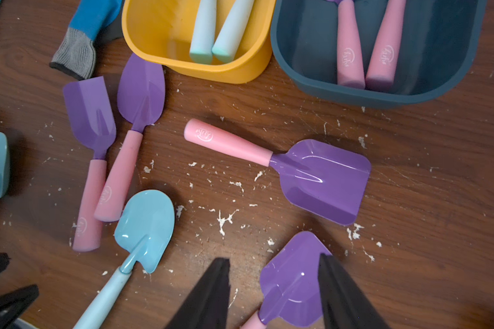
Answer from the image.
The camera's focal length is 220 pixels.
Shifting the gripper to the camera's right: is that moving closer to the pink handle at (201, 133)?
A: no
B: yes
A
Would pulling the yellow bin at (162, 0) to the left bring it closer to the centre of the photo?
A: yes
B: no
B
